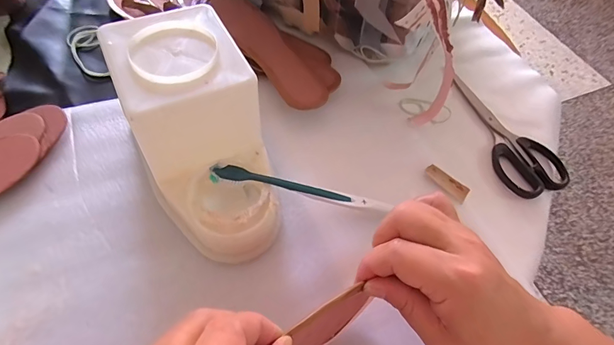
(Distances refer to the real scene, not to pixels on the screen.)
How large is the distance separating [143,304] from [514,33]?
6.414ft

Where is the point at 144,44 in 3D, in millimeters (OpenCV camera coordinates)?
(-127, -100, 280)

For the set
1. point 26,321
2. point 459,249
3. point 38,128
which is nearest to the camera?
point 459,249

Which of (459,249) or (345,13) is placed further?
(345,13)

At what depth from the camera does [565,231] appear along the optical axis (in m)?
1.15

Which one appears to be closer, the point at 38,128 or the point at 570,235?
the point at 38,128

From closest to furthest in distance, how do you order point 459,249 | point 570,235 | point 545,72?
point 459,249 → point 570,235 → point 545,72

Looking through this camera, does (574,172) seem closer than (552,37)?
Yes

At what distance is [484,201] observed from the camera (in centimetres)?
37.2

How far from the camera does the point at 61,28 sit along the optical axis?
45.8 cm

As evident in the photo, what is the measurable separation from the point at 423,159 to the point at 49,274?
0.36 m

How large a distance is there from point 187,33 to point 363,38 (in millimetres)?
228

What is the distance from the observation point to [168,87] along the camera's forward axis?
25.8cm

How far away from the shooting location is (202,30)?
29.3 centimetres

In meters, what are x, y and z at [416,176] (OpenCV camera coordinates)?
(0.115, 0.004, 0.376)

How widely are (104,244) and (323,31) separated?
0.36m

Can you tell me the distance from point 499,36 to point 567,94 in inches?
50.67

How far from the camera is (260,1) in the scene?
18.89 inches

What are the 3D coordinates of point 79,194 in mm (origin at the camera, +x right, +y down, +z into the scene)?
(-203, 20, 321)

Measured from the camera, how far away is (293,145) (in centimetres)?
39.2

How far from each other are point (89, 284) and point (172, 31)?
0.693 ft

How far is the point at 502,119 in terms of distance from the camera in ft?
1.43

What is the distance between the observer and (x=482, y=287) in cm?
21.3
